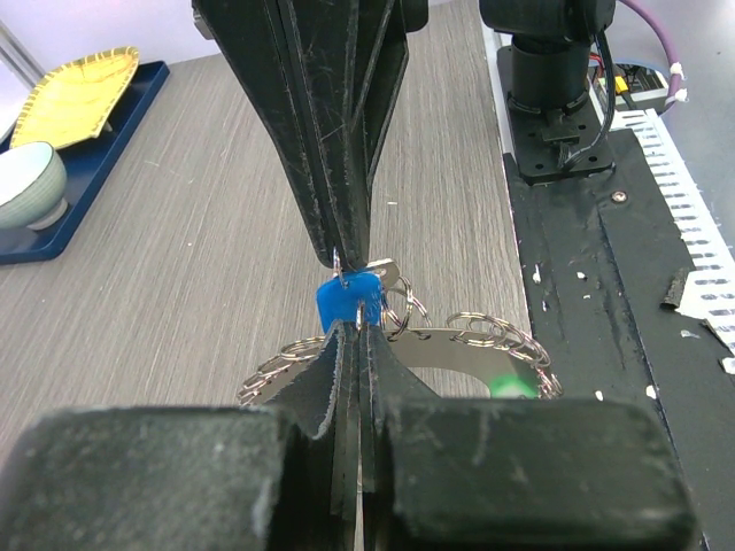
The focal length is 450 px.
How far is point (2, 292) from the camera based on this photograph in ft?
1.47

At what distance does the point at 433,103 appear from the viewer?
457 mm

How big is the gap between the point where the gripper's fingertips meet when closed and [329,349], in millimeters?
34

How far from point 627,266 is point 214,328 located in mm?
303

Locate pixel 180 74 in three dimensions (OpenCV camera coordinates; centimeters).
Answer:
(-27.0, -29.3, 64.2)

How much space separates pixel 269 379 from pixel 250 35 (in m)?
0.13

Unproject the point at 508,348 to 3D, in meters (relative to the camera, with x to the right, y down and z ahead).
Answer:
(0.052, 0.026, 0.168)

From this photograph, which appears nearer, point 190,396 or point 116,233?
point 190,396

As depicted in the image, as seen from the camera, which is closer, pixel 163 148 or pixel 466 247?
pixel 466 247

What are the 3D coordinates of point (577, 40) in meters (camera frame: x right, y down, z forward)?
(0.148, -0.168, 0.316)

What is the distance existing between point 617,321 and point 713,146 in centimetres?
17.6

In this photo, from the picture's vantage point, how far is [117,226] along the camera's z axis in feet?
1.53

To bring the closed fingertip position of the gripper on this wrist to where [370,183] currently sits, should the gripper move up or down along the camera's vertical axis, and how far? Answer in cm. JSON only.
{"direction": "up", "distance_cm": 4.8}

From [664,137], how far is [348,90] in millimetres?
353

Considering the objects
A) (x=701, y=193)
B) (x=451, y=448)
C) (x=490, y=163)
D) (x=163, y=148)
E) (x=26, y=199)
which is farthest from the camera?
(x=163, y=148)

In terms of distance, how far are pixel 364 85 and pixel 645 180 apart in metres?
0.30

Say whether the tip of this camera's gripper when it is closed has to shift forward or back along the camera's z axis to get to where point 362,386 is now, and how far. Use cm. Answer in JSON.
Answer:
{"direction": "back", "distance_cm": 5.9}

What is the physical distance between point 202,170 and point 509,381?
1.375 ft

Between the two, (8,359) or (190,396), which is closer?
(190,396)

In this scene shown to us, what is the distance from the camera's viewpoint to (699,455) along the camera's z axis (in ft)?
0.74

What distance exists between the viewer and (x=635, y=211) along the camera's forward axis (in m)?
0.32

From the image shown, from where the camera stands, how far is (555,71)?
0.36m

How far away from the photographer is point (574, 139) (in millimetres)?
364

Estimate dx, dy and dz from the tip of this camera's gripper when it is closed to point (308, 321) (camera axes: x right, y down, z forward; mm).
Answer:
(-41, 15, 187)

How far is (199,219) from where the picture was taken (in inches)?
17.26

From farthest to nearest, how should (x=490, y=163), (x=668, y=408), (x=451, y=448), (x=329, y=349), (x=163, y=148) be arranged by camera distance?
(x=163, y=148) → (x=490, y=163) → (x=668, y=408) → (x=329, y=349) → (x=451, y=448)

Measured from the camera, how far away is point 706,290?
10.83 inches
